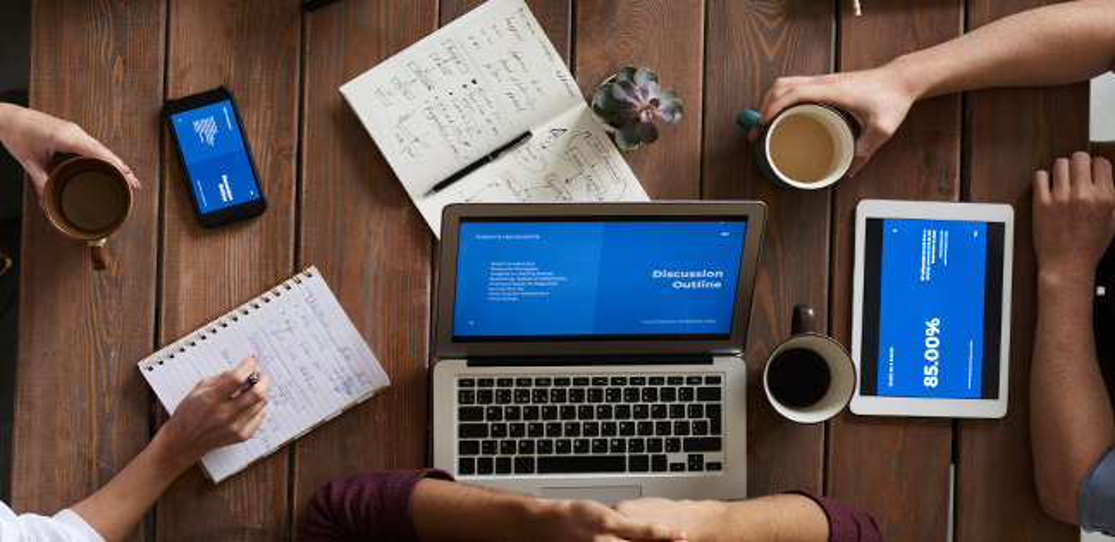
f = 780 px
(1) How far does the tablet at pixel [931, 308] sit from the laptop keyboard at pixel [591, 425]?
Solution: Just about 39.3 cm.
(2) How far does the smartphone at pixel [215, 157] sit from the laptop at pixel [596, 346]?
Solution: Just about 45.6 cm.
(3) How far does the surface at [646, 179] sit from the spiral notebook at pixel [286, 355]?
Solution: Just about 43.5 cm.
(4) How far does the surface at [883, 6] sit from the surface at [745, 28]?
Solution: Just about 15.8 cm.
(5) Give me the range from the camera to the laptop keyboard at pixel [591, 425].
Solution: Roughly 81.9 cm from the viewpoint.
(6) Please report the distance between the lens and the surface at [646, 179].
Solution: It's 86.2 cm away.
